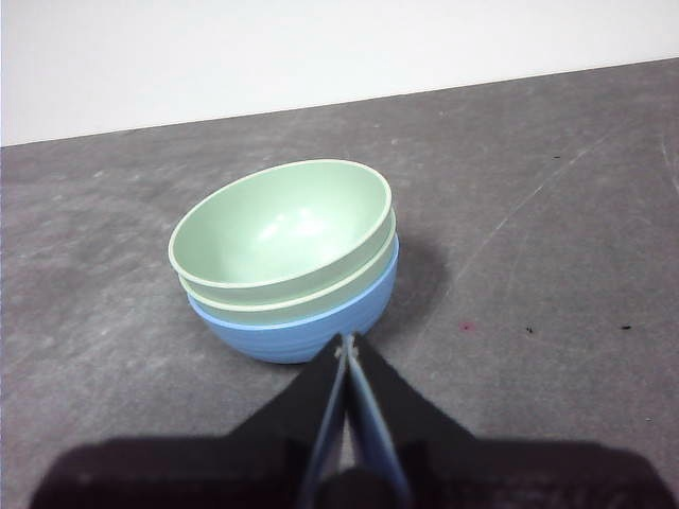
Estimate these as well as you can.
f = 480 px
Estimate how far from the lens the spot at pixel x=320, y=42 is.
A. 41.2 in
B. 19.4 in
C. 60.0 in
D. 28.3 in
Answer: D
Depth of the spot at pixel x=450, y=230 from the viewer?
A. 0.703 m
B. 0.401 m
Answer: B
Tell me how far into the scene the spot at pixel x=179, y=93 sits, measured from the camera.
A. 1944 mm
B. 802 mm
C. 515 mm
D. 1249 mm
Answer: B
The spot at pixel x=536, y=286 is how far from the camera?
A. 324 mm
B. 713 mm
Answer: A
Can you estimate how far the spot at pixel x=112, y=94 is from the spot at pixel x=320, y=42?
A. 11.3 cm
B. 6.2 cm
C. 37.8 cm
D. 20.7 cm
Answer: C
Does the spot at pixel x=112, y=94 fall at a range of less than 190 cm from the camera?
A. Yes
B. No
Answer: A
